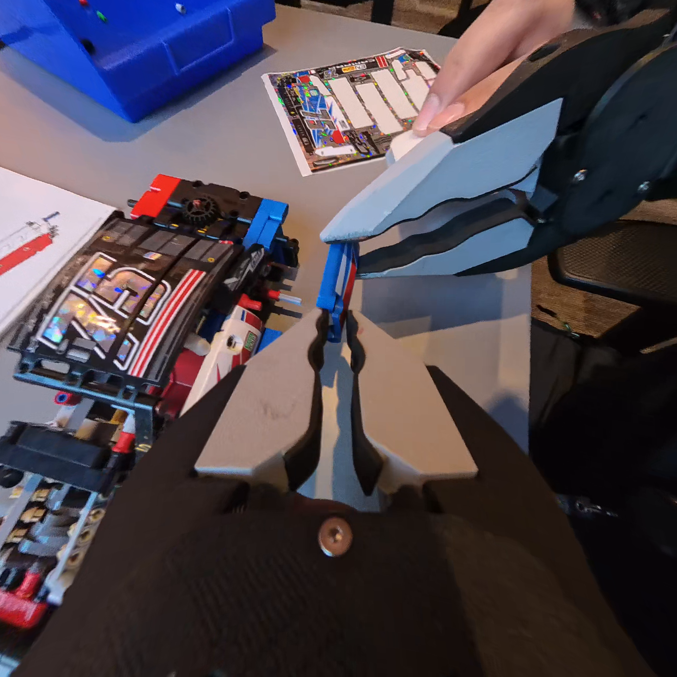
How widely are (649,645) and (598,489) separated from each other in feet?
0.228

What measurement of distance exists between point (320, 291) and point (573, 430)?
229 mm

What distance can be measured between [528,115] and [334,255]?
0.089m

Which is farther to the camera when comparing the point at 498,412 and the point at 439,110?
the point at 498,412

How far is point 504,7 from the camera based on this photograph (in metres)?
0.115

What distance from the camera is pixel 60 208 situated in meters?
0.230

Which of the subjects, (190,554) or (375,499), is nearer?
(190,554)

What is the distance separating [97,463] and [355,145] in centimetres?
31.0

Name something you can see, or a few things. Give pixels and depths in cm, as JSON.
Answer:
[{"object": "half-built race car", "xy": [146, 285], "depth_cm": 13.2}, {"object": "sticker sheet", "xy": [351, 106], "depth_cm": 29.9}, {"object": "slim blue Lego panel", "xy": [336, 289], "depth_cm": 12.9}]

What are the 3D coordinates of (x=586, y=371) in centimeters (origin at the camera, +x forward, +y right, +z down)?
(26.2, 22.9, 3.0)

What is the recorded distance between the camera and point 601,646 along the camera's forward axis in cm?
4.1

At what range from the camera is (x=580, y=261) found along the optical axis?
26.0 cm

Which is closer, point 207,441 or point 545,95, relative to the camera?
point 207,441

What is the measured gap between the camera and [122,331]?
0.400ft

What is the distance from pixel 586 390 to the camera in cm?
23.8

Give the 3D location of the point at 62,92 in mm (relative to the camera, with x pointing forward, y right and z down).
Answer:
(288, -280, -249)

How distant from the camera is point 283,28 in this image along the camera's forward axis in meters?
0.350

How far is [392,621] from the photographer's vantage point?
1.61 inches
